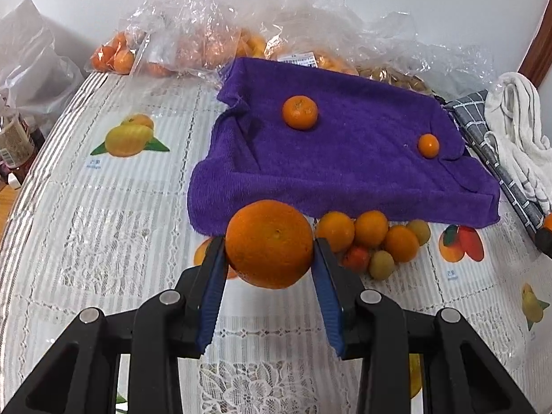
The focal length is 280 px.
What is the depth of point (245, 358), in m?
0.161
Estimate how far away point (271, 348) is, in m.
0.169
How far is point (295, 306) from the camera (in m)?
0.193
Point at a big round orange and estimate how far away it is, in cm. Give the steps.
Position in the image: (269, 250)
Edges: (224, 243), (313, 245)
Apparent size = sqrt((313 - 224)**2 + (245 - 243)**2) = 89 px
Physical size ~ 3.7 cm
Distance = focal length * physical size / apparent size = 280 * 3.7 / 89 = 11.6 cm
